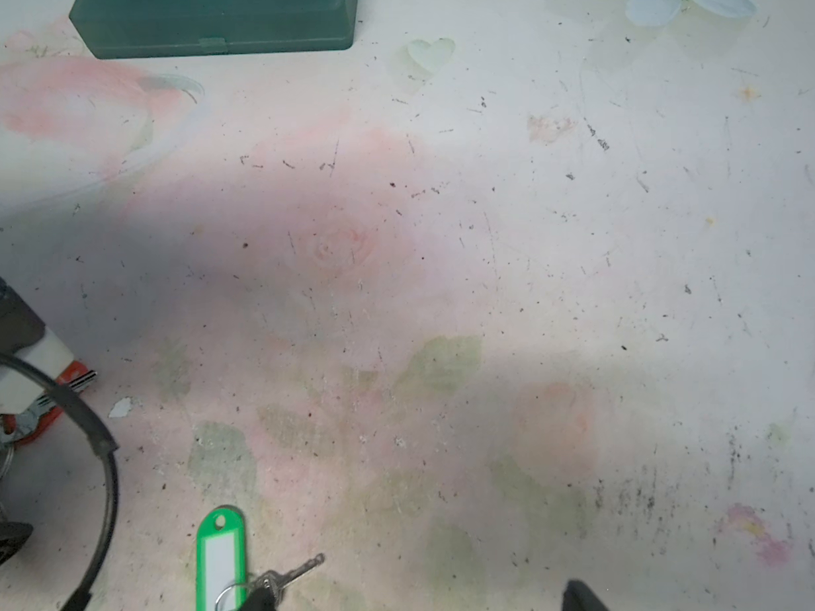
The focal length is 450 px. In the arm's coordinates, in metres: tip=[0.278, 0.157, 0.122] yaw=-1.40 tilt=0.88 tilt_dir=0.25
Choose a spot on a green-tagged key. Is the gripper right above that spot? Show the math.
Green-tagged key: at (221, 572)
Going straight down, the gripper lands at: (434, 582)
Offset right in the picture ≈ -0.096 m
Offset up in the picture ≈ 0.004 m
Picture right, in the arm's axes = (cos(yaw), sin(yaw)) = (cos(-1.40), sin(-1.40)) = (0.170, -0.985)
Picture up, in the arm's axes = (-sin(yaw), cos(yaw)) = (0.985, 0.170)
Move = offset right × picture right + offset up × picture up = -0.096 × (0.170, -0.985) + 0.004 × (0.985, 0.170) = (-0.012, 0.095) m
New position = tip + move = (0.278, 0.157) + (-0.012, 0.095) = (0.266, 0.252) m
Length of the move = √((-0.012)² + 0.095²) = 0.096 m
Lined up (within 0.02 m)? 0.096 ≥ 0.02, so no
